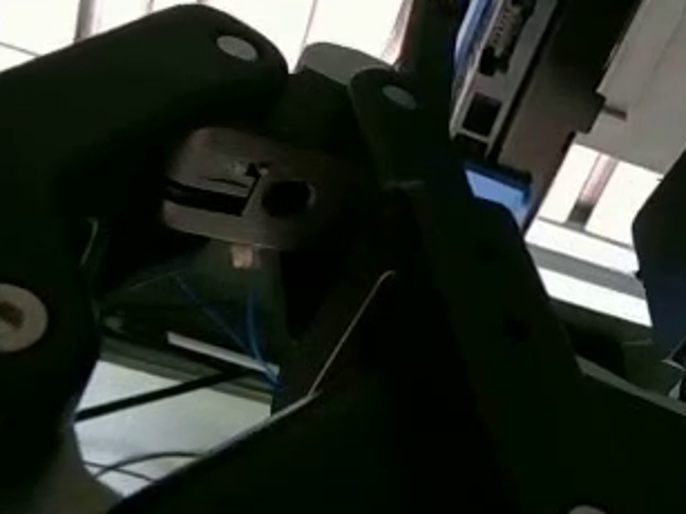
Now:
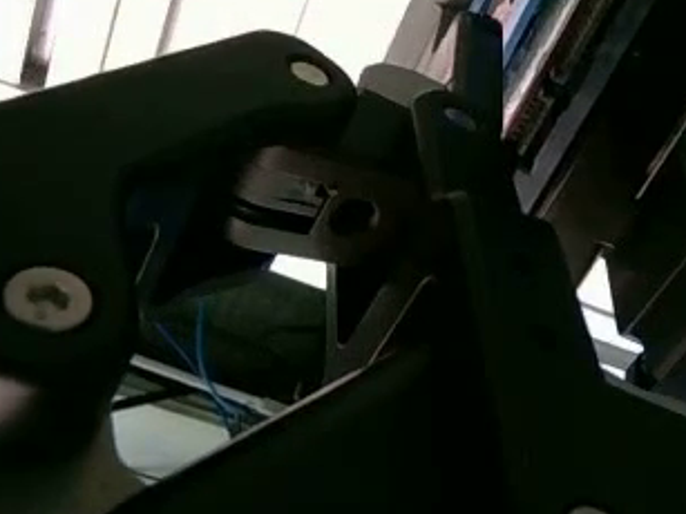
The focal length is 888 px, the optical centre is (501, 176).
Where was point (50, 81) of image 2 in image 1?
hidden
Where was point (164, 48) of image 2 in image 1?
hidden
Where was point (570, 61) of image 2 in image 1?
out of view
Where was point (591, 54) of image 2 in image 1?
out of view
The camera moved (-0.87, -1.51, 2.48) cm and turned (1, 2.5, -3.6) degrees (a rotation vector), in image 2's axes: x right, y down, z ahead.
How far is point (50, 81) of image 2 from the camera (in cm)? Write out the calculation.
In image 1: hidden, so can't triangulate
Depth by eye ~ 29.8 cm
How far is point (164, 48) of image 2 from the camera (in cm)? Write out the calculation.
In image 1: hidden, so can't triangulate
Depth by eye ~ 29.1 cm
